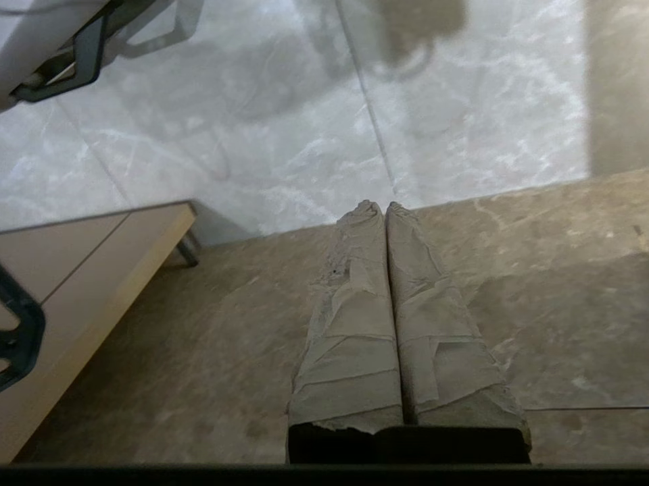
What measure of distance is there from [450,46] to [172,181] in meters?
0.62

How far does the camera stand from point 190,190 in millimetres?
961

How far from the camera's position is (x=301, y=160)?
0.86 metres

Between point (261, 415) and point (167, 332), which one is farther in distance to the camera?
point (167, 332)

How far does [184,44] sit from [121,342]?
568 mm

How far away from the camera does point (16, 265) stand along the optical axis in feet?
3.24

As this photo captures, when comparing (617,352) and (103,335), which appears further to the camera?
(103,335)

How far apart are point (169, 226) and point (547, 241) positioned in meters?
0.72

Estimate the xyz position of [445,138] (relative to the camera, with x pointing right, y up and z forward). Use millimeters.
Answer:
(215, 187, 765)

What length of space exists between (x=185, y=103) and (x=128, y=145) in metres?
0.18

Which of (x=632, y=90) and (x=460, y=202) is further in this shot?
(x=460, y=202)

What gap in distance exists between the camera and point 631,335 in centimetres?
49.1

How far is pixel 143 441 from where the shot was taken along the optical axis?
2.090ft

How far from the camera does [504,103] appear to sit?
708mm

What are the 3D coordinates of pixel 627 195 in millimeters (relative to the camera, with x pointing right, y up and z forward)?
(494, 78, 682)

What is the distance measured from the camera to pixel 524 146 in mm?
743

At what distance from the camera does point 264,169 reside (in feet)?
2.91

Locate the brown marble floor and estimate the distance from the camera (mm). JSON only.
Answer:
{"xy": [587, 323], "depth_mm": 525}
